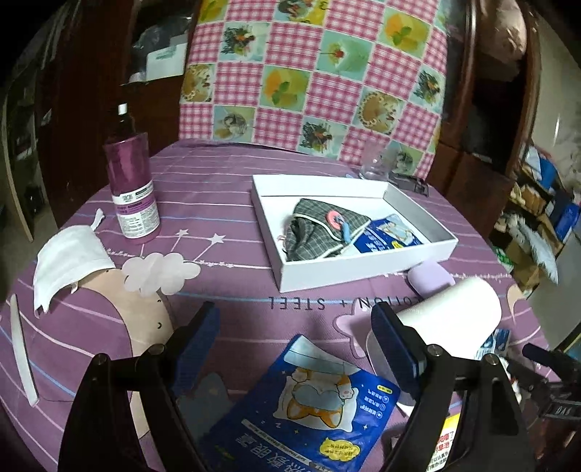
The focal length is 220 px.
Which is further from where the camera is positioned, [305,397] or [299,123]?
[299,123]

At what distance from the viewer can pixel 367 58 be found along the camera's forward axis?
0.37 metres

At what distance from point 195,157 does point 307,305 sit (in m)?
0.47

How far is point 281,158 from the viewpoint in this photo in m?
0.53

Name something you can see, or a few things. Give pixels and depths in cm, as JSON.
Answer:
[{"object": "blue eye-mask packet", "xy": [308, 403], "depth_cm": 12.4}]

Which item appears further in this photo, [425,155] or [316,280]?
[425,155]

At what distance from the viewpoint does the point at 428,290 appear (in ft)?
0.70

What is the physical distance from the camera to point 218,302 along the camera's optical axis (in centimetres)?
18.8

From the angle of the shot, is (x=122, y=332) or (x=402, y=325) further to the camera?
(x=122, y=332)

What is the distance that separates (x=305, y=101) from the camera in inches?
18.83

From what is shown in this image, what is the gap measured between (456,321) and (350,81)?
53.9cm

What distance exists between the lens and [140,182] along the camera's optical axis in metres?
0.19

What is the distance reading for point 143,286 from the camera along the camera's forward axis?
7.18 inches

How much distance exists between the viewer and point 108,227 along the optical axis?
23.9cm

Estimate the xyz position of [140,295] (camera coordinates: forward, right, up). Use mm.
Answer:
(174, -150, -50)

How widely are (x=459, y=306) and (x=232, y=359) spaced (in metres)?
0.18

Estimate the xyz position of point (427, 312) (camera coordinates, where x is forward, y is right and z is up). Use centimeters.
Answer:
(13.6, 9.6, -5.0)

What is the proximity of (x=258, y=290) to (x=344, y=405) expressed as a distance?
0.13 metres
